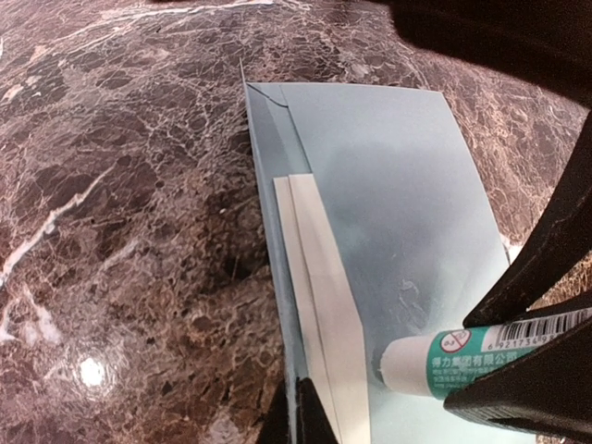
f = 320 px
If this photo were printed on thin paper and viewed from the printed side, on which side would the envelope at <385, 153> be: right or left?
a) left
b) right

b

If the envelope at <385, 153> and the white plastic glue stick at <437, 364> swapped places, would the envelope at <385, 153> look bigger to the camera afterward?
a) no
b) yes

b

